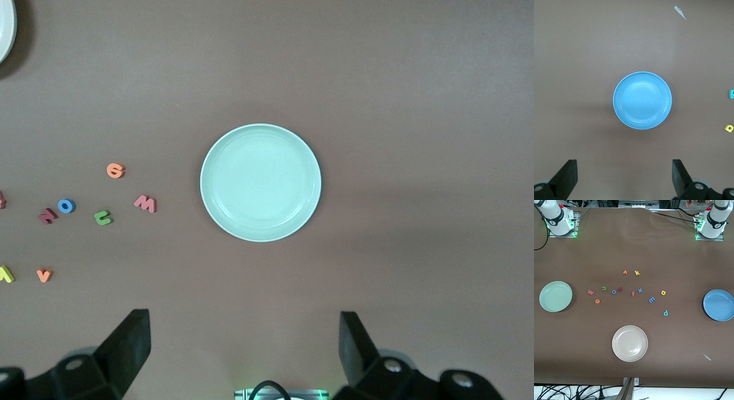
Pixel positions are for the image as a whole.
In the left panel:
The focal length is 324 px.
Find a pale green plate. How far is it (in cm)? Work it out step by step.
Pixel: (260, 183)
Opposite edges: (199, 183), (321, 183)
Size in pixels = 321 - 199 = 122 px
True size ≈ 20.0 cm
Distance from the camera = focal length * true size / size in pixels = 324 * 20.0 / 122 = 53.1 cm
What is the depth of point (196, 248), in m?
0.589
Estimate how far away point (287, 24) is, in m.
0.494
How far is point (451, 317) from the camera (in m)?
0.619
